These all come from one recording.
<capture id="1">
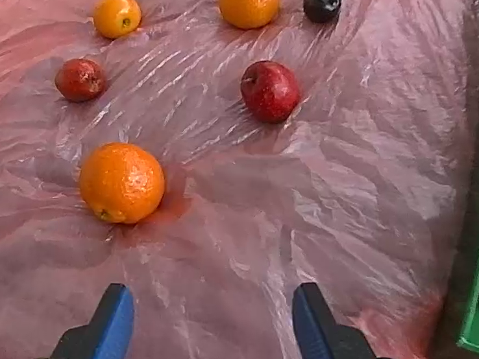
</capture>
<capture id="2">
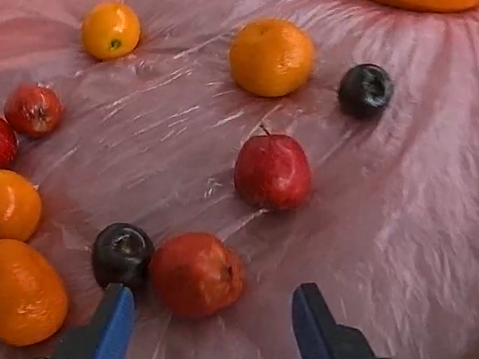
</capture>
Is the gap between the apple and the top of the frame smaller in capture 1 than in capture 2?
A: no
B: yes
B: yes
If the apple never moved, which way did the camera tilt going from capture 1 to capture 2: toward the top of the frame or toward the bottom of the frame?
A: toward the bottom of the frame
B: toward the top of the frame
B: toward the top of the frame
